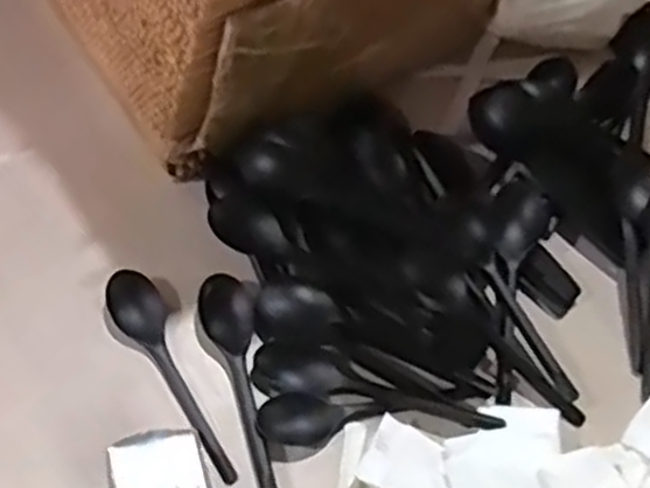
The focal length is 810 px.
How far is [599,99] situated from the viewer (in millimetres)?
618

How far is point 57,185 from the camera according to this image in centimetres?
51.5

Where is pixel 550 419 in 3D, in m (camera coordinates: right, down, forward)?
(0.125, 0.102, 0.480)

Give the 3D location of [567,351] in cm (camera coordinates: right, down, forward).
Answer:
(14.3, 6.8, 52.2)

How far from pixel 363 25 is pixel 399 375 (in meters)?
0.205

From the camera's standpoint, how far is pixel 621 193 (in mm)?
562

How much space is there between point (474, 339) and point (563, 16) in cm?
23.6

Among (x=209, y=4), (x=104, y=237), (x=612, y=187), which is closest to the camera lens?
(x=209, y=4)

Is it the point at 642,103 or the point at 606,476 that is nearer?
the point at 606,476

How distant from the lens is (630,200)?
560mm

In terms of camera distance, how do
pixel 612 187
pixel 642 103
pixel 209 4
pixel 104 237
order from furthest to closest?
pixel 642 103, pixel 612 187, pixel 104 237, pixel 209 4

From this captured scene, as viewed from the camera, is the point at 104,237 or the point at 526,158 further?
the point at 526,158

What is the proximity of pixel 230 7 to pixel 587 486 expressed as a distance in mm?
315

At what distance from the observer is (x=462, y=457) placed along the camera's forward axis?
1.504 ft

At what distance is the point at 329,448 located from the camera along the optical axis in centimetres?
46.1

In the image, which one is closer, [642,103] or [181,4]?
[181,4]

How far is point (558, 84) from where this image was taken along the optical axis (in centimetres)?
61.9

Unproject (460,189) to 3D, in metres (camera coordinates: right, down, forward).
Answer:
(0.080, -0.030, 0.540)

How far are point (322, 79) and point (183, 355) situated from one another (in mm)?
188

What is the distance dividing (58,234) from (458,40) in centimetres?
30.5

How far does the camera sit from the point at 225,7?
435mm

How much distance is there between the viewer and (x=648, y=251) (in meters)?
0.551

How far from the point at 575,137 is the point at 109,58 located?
0.304 meters
